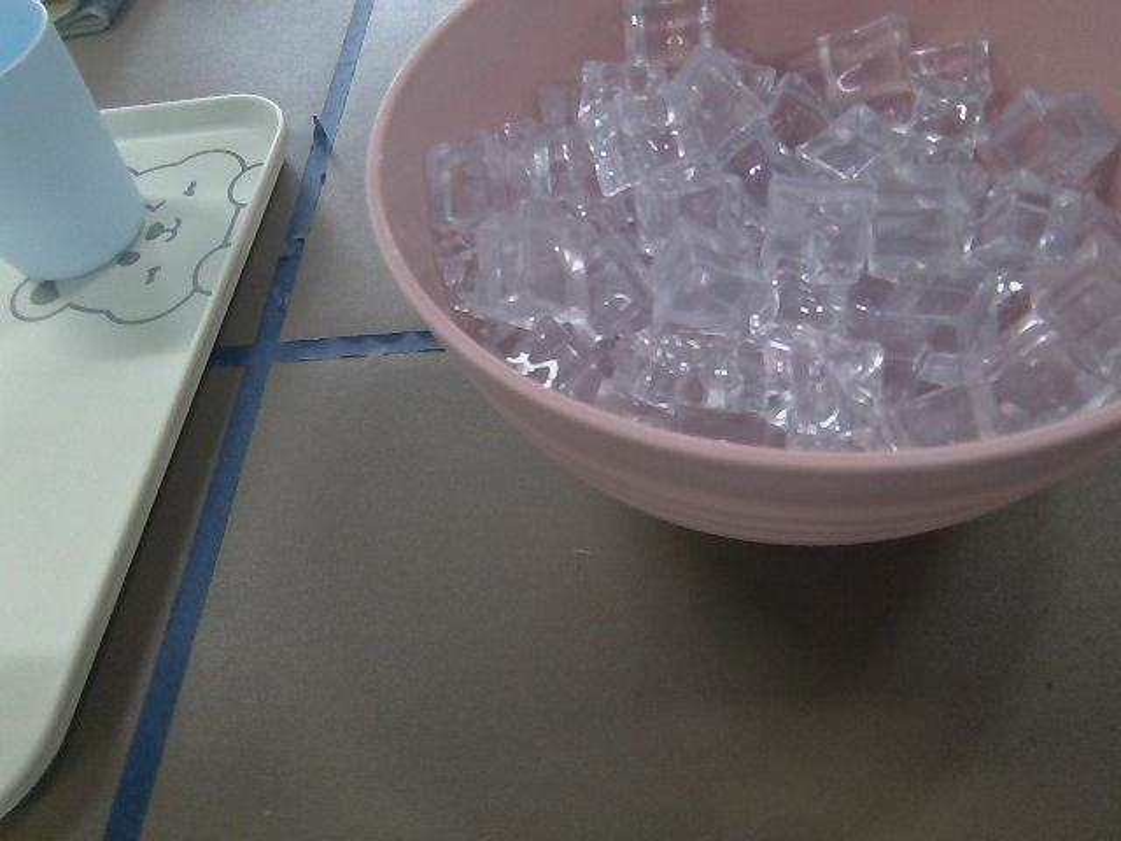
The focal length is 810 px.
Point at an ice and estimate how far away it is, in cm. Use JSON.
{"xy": [662, 30], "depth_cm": 24.9}
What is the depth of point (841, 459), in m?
0.13
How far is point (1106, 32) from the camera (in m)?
0.20
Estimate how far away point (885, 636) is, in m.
0.20
